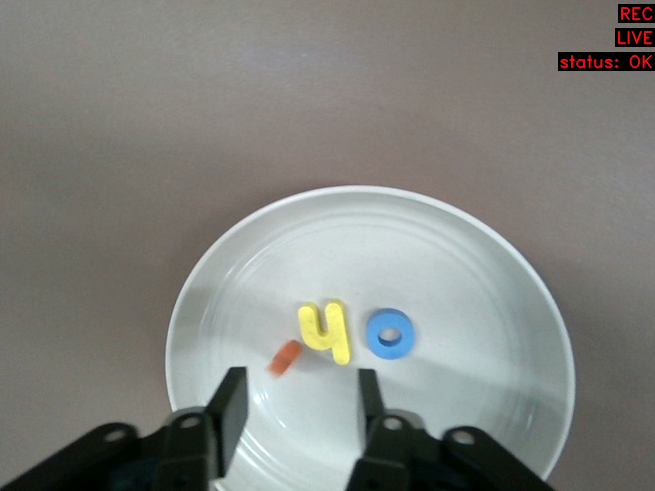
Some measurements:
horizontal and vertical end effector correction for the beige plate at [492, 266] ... right 3.4 inches and up 1.9 inches
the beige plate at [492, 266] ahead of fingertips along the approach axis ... 1.0 inches
